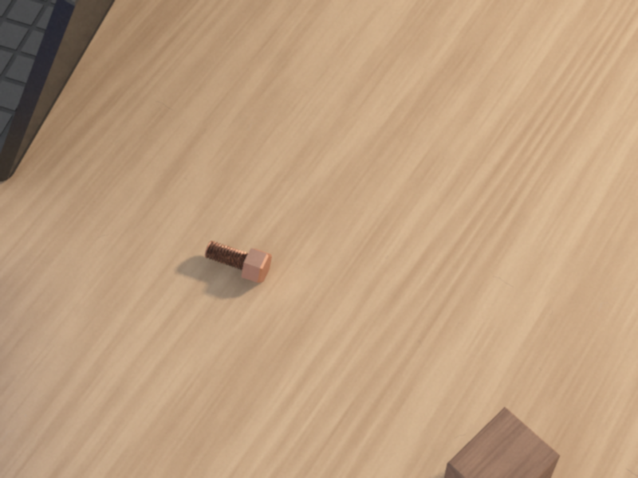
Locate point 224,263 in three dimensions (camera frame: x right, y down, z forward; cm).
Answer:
(-4.9, 1.3, 66.0)

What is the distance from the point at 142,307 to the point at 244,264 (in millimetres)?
57

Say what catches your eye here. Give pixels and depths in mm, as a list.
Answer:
- bolt [241,260]: 655 mm

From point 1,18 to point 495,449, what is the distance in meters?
0.383

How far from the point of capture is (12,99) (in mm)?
707

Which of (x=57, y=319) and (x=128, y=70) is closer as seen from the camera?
(x=57, y=319)

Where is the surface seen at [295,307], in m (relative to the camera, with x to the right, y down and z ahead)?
(-0.012, 0.035, 0.654)

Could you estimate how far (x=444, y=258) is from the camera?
66.7 centimetres

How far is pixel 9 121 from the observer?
70.0 centimetres

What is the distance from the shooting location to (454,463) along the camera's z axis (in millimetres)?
557

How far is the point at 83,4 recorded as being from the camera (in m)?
0.559

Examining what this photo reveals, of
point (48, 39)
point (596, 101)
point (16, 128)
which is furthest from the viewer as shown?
point (596, 101)

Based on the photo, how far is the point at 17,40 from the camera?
728mm

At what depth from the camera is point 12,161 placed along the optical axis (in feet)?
2.180

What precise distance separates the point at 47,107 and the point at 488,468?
12.27 inches

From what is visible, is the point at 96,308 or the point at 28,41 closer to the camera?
the point at 96,308

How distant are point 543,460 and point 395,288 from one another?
0.448ft

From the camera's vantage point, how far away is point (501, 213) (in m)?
0.681
